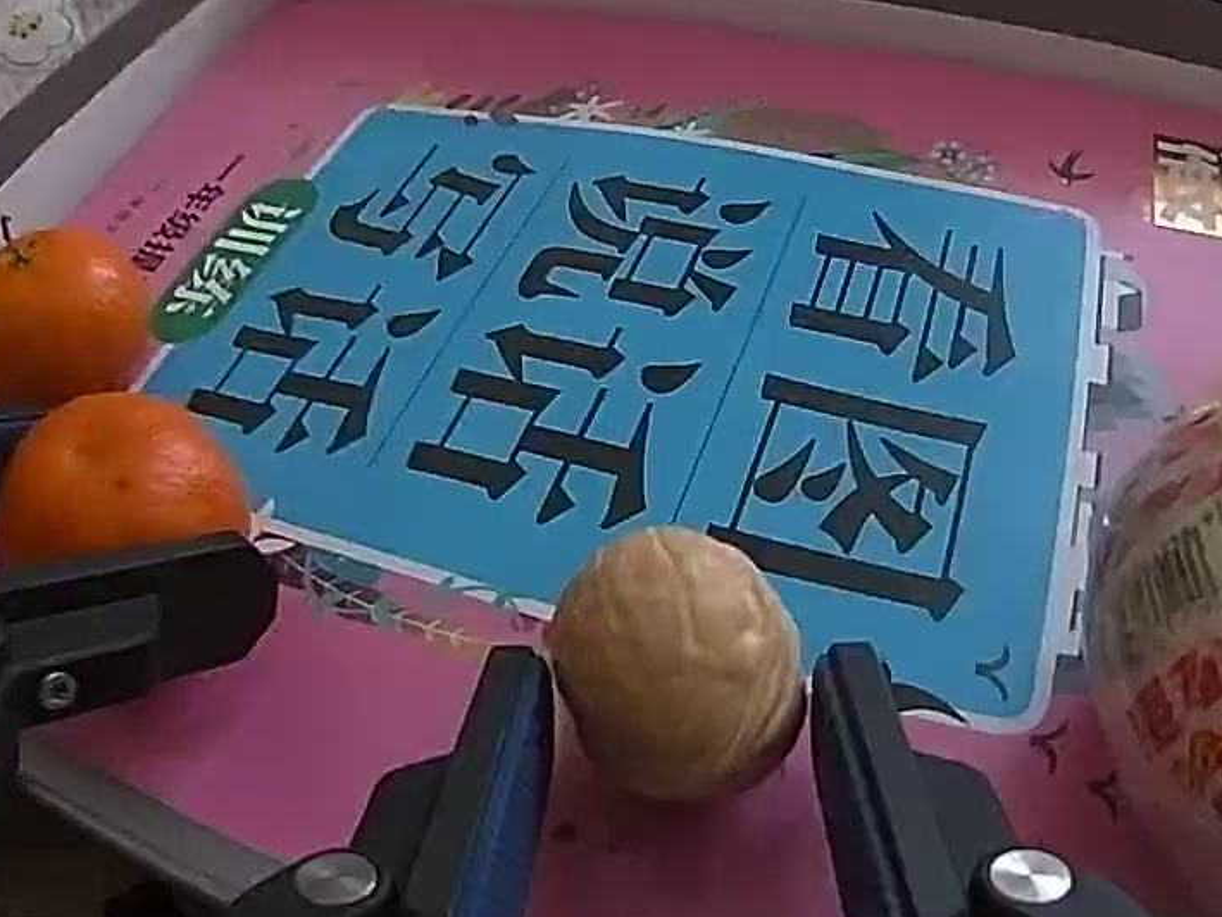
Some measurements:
Planning a pinch grasp on the walnut: how wide is it in cm? Reply in plain English.
Best guess: 2.7 cm.
What distance is the walnut from the camera at in cm? Reply in plain English.
Somewhere near 11.0 cm.
